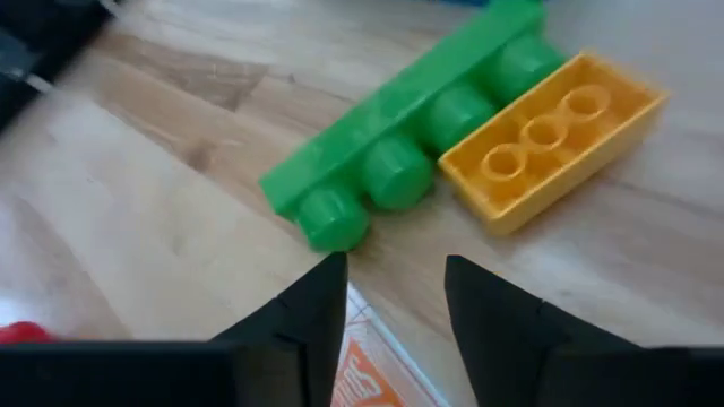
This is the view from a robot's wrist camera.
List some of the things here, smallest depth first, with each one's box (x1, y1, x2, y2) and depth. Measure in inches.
- yellow toy building block: [439, 53, 666, 234], 4.9 in
- white and orange card: [331, 285, 448, 407], 5.2 in
- green toy building block: [260, 0, 564, 251], 5.5 in

